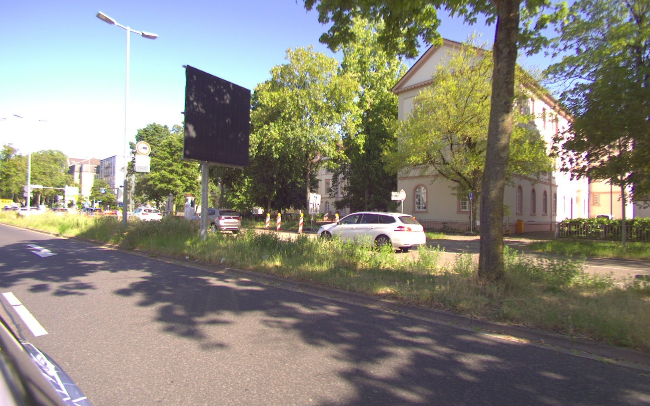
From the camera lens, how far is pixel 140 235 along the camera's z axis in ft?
38.9

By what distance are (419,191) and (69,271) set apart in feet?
87.1

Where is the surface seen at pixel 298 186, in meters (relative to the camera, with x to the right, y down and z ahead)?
(-2.62, -1.75, 40.58)

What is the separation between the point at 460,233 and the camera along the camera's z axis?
23.4 m

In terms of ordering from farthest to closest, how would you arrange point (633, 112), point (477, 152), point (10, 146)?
point (10, 146) > point (477, 152) > point (633, 112)

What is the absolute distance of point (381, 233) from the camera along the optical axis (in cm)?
1214

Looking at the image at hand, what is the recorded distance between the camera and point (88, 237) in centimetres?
1488

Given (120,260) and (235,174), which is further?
(235,174)

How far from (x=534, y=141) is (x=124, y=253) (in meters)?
22.6

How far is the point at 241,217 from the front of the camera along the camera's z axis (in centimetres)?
2054

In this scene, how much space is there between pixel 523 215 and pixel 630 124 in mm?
14884

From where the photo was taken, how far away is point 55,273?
759 cm

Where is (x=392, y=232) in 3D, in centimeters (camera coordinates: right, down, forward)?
(254, 103, 1181)

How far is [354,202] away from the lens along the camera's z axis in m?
37.7

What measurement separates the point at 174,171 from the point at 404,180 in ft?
110

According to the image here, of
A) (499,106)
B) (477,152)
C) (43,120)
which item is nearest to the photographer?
(499,106)

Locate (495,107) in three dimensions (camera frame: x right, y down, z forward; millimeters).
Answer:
(2597, -1350, 4987)

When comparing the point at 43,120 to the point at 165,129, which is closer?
the point at 43,120

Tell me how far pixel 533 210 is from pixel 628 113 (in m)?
18.6

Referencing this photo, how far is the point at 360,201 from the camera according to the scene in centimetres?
3742

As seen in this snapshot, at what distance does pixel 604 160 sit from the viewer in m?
13.6

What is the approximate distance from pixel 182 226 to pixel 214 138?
378 cm

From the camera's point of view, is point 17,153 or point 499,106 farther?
point 17,153
